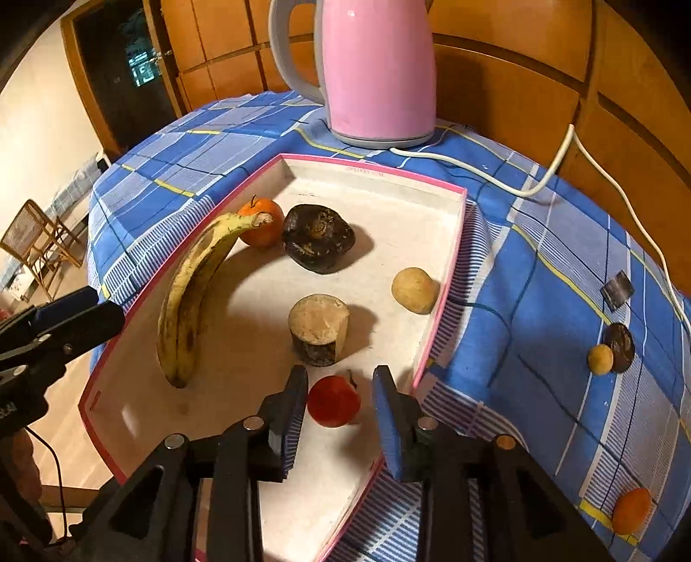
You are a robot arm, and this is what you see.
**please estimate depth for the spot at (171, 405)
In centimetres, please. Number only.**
14.1

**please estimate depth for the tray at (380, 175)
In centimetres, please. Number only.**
21.4

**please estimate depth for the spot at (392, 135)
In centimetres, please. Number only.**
26.4

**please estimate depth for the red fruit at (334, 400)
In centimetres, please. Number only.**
11.6

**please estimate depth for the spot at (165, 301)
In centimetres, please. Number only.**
15.3

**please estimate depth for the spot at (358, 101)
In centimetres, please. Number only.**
23.9

